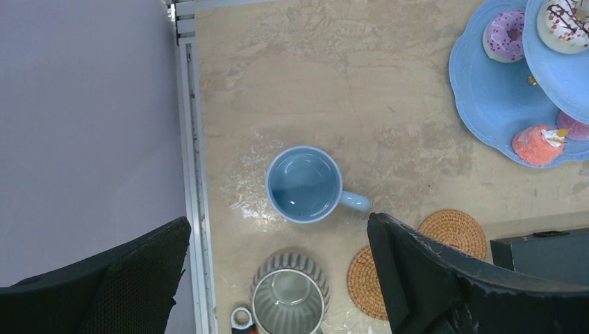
Q: Quick check: fingertips to the top tier @ 559,69, along the approach axis, how far? (in m) Roughly is fine.
A: 0.23 meters
Q: Compared with the jaws, is the top tier @ 559,69 on the left or the right?
A: right
